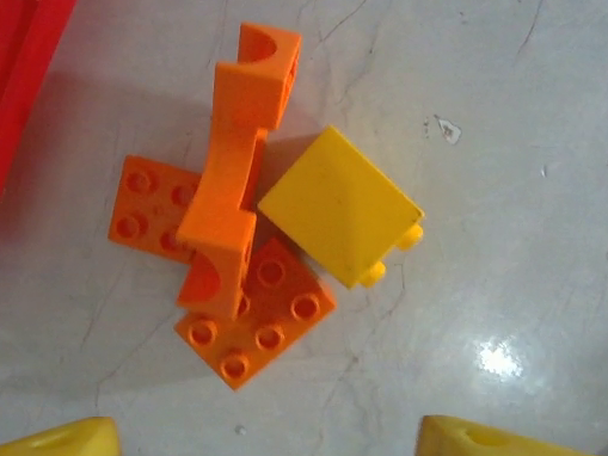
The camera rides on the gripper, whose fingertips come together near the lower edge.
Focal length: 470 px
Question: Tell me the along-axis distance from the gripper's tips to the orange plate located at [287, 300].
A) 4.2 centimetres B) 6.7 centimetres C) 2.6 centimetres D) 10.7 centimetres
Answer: B

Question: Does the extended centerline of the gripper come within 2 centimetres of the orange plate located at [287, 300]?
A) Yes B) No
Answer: A

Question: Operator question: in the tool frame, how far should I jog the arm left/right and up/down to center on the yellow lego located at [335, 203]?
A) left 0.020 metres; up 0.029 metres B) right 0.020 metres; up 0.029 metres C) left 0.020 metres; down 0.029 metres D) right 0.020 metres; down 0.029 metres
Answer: B

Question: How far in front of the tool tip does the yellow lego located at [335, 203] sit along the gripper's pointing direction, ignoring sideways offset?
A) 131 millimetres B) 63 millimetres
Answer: B

